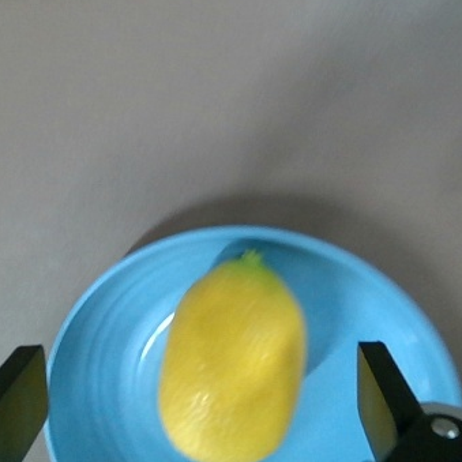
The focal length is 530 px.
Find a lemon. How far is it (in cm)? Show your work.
Pixel: (236, 353)
Edges: (167, 345), (303, 374)
Size in the image = √((303 − 167)² + (374 − 345)²) = 139 px
Actual size ≈ 5.9 cm
Depth = focal length × actual size / size in the image = 530 × 5.9 / 139 = 22.5 cm
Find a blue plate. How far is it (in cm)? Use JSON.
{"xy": [105, 435], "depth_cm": 26.1}
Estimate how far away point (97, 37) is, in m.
0.25
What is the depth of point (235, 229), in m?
0.23
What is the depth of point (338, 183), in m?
0.25
